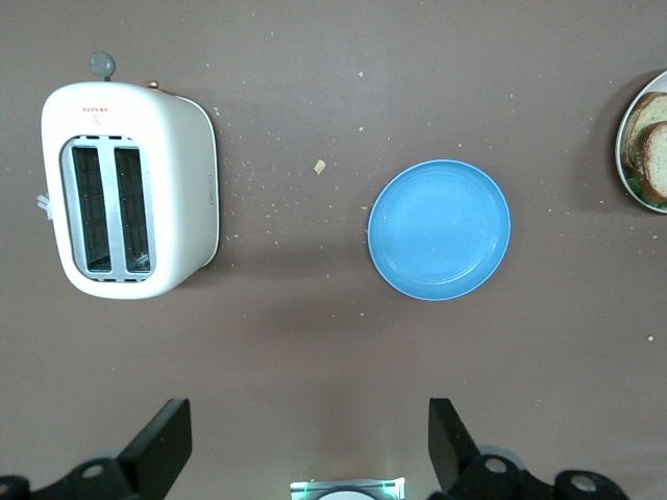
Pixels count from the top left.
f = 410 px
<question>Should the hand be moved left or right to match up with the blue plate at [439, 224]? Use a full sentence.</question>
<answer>Relative to my fingers, the blue plate at [439, 224] is on my right.</answer>
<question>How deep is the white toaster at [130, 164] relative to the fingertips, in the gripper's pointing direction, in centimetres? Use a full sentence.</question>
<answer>The axial distance from the jaws to the white toaster at [130, 164] is 27 cm.</answer>
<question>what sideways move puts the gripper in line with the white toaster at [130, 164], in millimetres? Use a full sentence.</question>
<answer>Laterally, the white toaster at [130, 164] lies away from the gripper tips by 208 mm left.</answer>
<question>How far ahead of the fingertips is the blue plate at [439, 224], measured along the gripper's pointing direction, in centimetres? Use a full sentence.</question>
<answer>Along where the gripper points, the separation between its tips and the blue plate at [439, 224] is 42 cm.</answer>
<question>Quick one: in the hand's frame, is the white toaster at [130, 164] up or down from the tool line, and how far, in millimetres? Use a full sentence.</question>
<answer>The up/down move of the end effector in its own frame that lines it up with the white toaster at [130, 164] is 134 mm up.</answer>
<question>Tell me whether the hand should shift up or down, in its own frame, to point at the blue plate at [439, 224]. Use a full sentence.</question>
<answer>To aim directly at the blue plate at [439, 224], the end effector must shift, in its own frame, up.</answer>
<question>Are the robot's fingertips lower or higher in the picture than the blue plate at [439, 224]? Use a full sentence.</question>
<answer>In the picture, the robot's fingertips appear lower than the blue plate at [439, 224].</answer>
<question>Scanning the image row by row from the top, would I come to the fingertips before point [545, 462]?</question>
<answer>Yes.</answer>
